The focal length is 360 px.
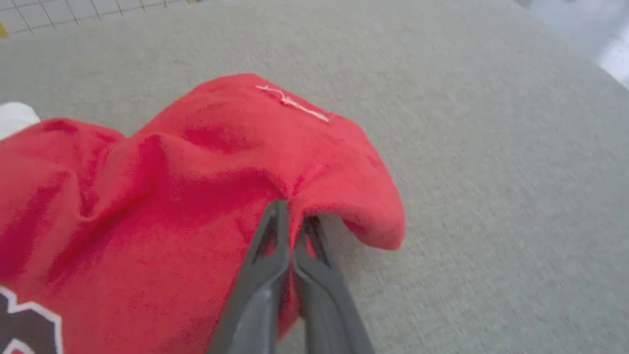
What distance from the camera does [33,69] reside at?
274 mm

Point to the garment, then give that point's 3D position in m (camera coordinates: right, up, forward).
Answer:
(138, 208), at (-0.073, -0.013, 0.143)

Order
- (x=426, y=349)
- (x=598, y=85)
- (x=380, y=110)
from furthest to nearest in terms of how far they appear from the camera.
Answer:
(x=598, y=85), (x=380, y=110), (x=426, y=349)

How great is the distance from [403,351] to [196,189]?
0.120 m

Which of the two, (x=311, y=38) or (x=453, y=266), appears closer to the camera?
(x=453, y=266)

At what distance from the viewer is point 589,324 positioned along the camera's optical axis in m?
0.187

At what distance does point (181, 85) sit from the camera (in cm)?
26.3

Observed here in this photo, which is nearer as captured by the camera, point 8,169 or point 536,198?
point 8,169

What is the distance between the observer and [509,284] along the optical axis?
0.194m

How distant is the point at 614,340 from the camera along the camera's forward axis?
0.600ft

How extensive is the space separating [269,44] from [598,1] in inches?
52.05

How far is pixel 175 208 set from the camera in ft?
0.458

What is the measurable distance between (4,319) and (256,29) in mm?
283

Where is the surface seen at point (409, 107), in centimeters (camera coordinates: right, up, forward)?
(6.7, 4.9, 26.6)

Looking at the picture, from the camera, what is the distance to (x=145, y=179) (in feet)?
0.478

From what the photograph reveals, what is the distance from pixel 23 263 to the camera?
12.9cm

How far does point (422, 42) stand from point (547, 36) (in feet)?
0.377

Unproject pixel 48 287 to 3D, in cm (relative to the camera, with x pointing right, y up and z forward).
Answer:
(-10.3, -4.3, 12.9)
